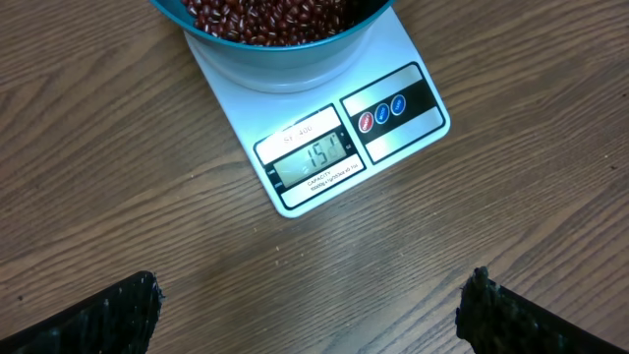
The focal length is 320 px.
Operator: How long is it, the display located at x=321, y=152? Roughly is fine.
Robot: The true length of the display located at x=321, y=152, not its pixel size, is 0.05 metres.
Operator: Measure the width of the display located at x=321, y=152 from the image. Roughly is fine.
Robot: The physical width of the display located at x=321, y=152 comes out to 0.02 metres.
